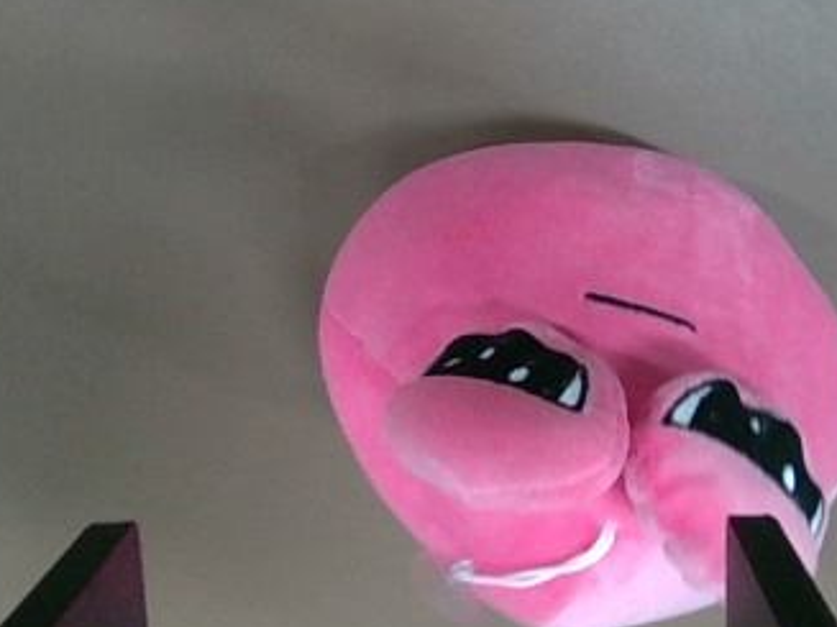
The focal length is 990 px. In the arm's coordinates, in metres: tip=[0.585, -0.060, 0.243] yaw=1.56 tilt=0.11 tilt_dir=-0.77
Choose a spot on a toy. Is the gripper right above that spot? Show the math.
Toy: pixel (582, 377)
Where the gripper would land: (483, 327)
Offset right in the picture ≈ 0.026 m
Offset up in the picture ≈ -0.007 m
Picture right, in the arm's axes = (cos(yaw), sin(yaw)) = (cos(1.56), sin(1.56)) = (0.011, 1.000)
Picture up, in the arm's axes = (-sin(yaw), cos(yaw)) = (-1.000, 0.011)
Move = offset right × picture right + offset up × picture up = 0.026 × (0.011, 1.000) + (-0.007) × (-1.000, 0.011) = (0.007, 0.026) m
New position = tip + move = (0.585, -0.060) + (0.007, 0.026) = (0.592, -0.034) m
Distance to move = √(0.007² + 0.026²) = 0.027 m
Lined up (within 0.02 m)? 0.027 ≥ 0.02, so no
